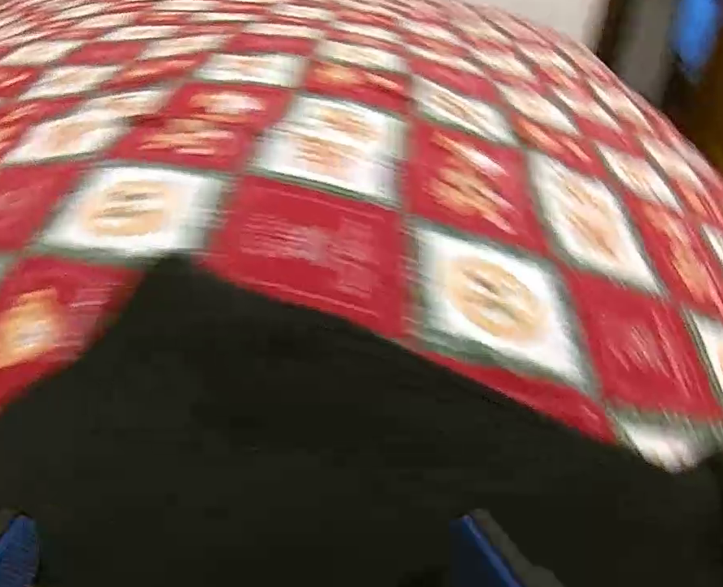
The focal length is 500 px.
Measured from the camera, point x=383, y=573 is 5 in away.
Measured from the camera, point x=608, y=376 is 9 in away.
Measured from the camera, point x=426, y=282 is 9 in away.
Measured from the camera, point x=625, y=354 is 9 in away.
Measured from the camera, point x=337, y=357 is 7 in away.
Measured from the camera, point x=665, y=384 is 9 in away.
